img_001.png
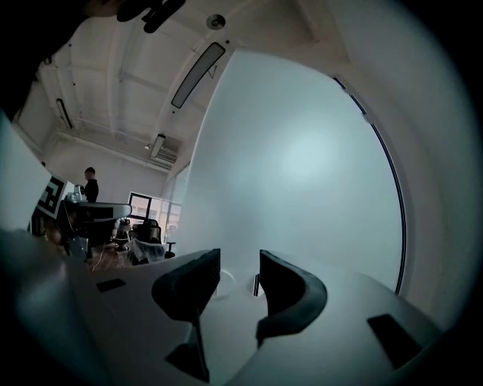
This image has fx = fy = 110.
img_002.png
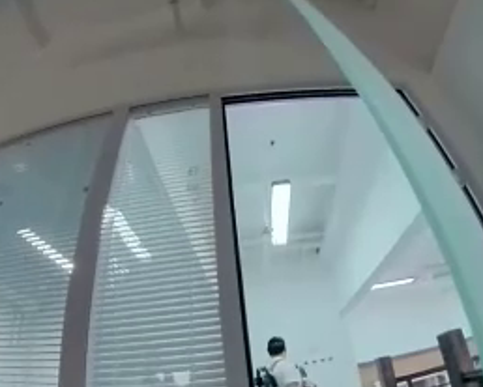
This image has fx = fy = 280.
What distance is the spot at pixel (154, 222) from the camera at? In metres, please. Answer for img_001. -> 2.12 meters.
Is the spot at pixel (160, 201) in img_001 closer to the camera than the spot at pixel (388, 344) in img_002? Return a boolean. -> False
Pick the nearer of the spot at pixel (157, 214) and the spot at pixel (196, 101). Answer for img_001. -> The spot at pixel (196, 101).
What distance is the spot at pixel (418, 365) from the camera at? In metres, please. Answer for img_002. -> 3.02 meters.
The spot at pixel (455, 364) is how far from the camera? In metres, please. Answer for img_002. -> 1.34 meters.
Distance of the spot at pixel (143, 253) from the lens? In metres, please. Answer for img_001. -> 0.81 meters.
